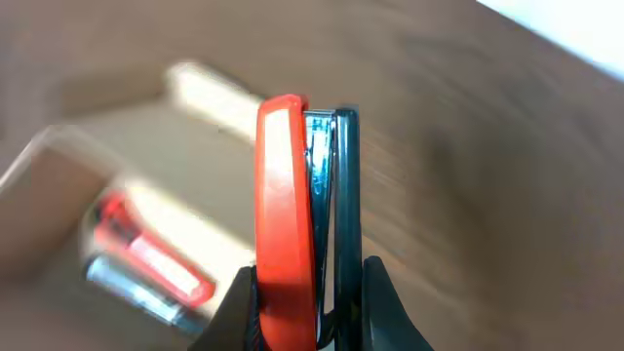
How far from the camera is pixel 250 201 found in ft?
1.076

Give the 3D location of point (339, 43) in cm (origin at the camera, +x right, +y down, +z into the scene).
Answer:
(3.6, -15.4, 37.2)

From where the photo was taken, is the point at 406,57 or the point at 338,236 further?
the point at 406,57

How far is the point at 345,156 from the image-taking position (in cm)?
8.2

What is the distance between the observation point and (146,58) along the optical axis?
0.361 metres

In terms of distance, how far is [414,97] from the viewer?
0.359 m

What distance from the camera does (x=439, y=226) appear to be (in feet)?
1.076

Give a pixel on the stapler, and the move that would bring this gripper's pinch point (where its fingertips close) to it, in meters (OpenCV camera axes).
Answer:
(291,195), offset (-0.005, -0.029, -0.012)

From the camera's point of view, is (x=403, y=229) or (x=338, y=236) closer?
(x=338, y=236)

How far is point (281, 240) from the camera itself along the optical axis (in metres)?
0.082

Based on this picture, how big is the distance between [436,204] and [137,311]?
315mm

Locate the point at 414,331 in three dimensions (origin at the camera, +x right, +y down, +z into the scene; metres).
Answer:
(0.021, 0.031, 0.062)

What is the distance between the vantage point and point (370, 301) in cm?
7.4

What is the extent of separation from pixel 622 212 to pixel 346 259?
16.30 inches

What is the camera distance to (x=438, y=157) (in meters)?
0.344

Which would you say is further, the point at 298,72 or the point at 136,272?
the point at 298,72

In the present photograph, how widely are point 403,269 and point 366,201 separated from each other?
0.077 metres

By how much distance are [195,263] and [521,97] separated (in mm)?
402

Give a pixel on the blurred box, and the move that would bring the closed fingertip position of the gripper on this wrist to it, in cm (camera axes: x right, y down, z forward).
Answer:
(67, 185), offset (-21.7, -2.4, 18.7)
